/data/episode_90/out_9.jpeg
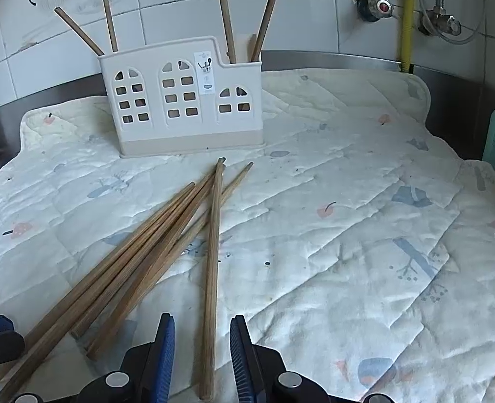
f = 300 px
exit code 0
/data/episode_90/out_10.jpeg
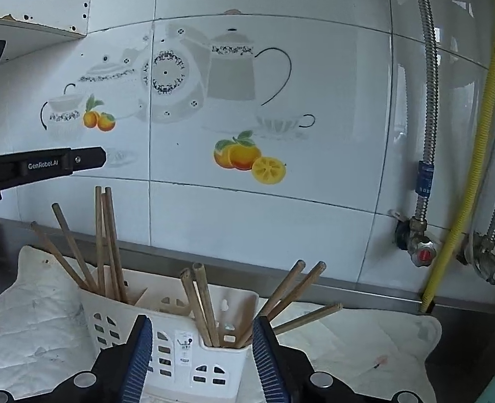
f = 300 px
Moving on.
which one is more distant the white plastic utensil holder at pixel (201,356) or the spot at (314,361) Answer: the spot at (314,361)
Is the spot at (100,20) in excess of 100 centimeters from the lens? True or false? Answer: false
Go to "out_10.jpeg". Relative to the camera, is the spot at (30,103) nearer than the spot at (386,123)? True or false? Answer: false
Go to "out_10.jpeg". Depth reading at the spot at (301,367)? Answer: about 8.2 centimeters
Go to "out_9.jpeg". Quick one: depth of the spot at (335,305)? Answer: about 16.2 centimeters
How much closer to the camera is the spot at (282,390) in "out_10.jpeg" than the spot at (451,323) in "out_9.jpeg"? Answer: 7.1 centimeters
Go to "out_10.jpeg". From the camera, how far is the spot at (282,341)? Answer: about 42.3 centimeters
